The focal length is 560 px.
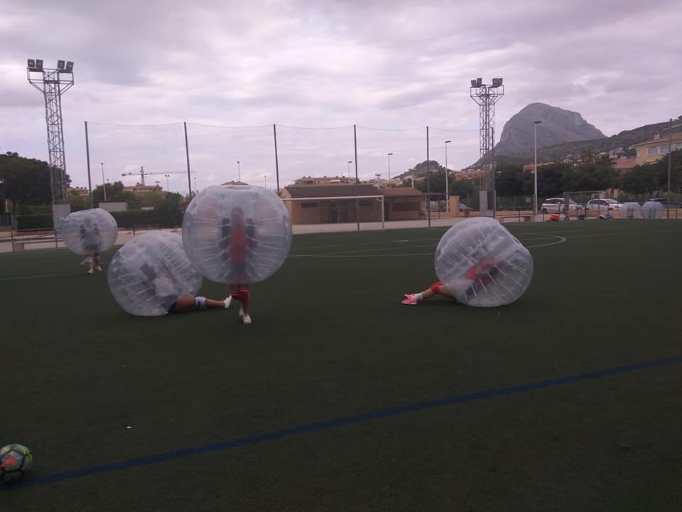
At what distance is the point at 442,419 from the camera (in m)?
4.27

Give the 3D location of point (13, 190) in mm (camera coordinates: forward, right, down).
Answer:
(53781, -31184, -6264)

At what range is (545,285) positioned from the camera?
35.0ft

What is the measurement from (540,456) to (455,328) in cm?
363

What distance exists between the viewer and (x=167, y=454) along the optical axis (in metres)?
3.81

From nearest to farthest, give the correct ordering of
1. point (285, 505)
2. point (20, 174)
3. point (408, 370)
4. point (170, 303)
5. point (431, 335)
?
point (285, 505), point (408, 370), point (431, 335), point (170, 303), point (20, 174)

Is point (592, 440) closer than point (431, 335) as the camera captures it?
Yes

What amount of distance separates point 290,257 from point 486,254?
1065cm

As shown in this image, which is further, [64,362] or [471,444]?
[64,362]

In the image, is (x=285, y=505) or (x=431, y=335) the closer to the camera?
(x=285, y=505)

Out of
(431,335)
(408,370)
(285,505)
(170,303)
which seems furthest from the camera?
(170,303)

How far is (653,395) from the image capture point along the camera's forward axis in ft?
15.3

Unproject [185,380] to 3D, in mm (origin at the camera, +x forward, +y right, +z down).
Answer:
(5457, -1501, 1199)

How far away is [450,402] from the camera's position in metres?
4.63

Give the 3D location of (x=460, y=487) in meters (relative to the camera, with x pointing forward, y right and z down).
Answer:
(3.29, 0.70, 1.35)

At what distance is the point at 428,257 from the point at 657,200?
105ft

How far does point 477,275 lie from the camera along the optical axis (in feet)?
27.9

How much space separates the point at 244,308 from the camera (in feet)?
26.1

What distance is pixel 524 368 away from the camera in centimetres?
552

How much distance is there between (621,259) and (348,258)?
7538 millimetres

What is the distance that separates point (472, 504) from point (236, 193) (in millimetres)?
4889

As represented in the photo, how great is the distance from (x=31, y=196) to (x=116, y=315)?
53285 millimetres

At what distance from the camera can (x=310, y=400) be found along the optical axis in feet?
15.7
